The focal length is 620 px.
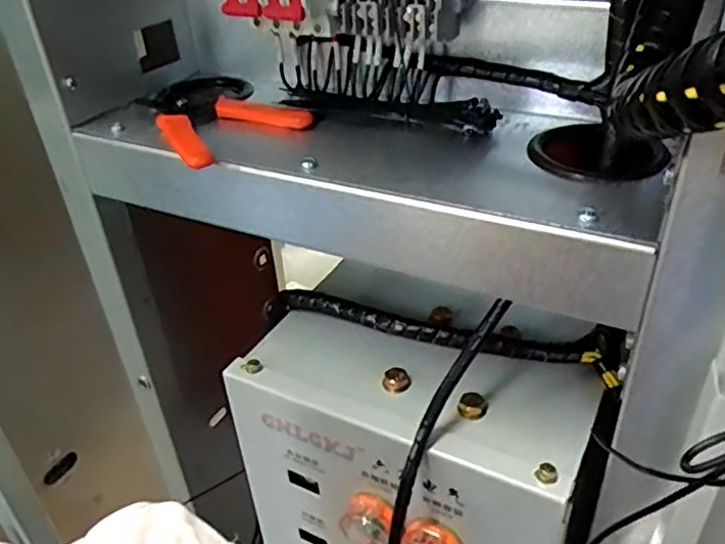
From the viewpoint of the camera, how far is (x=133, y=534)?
11.30 inches

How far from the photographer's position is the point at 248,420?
19.87 inches

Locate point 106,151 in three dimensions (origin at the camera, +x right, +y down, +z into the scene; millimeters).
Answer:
(-188, -88, 459)

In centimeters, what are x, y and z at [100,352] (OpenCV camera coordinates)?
(-61.3, 18.7, 146.1)

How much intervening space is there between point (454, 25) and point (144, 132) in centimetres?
23.9

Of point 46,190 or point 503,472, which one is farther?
point 46,190

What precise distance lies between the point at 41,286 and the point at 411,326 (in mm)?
1026

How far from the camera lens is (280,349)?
528 mm

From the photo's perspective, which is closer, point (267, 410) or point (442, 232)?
point (442, 232)

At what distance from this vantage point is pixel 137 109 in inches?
19.65

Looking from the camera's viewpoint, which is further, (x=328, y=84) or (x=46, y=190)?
(x=46, y=190)

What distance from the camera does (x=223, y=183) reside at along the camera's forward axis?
0.414 metres

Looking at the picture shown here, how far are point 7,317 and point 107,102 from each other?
1.042m

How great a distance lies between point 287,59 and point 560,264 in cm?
29.3

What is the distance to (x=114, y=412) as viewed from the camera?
1.569 meters

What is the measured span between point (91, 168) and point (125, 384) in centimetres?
115.6

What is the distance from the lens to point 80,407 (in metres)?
1.583

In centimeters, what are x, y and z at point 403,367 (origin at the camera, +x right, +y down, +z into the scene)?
(3.2, 7.3, 47.9)

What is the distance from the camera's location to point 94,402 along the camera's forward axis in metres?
1.569

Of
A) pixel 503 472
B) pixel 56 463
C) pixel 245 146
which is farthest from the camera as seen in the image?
pixel 56 463

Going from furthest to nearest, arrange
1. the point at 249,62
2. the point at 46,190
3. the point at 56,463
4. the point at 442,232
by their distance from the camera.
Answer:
the point at 56,463
the point at 46,190
the point at 249,62
the point at 442,232

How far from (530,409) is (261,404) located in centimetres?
20.1

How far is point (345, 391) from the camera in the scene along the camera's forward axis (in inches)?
18.59
